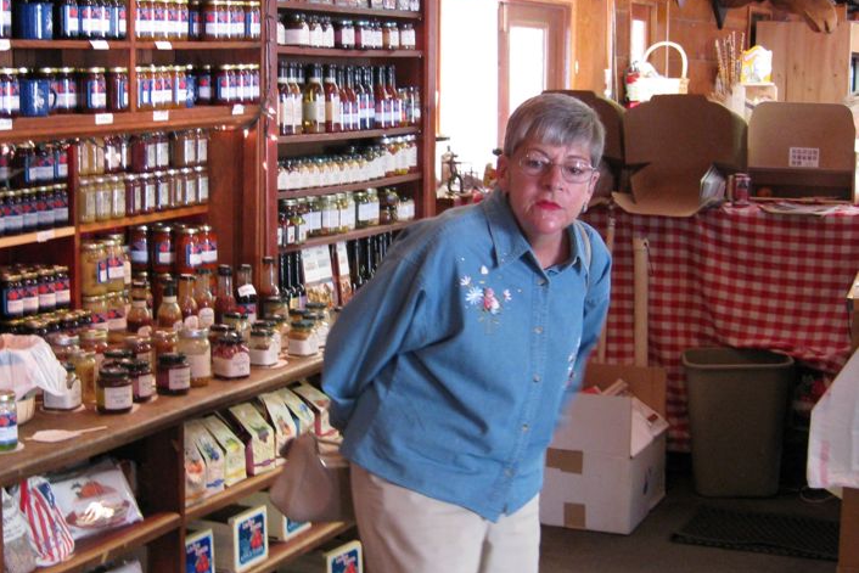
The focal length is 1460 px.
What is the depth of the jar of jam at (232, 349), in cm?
449.2
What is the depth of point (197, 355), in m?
4.43
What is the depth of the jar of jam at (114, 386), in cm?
396.9
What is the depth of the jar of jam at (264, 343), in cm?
470.7
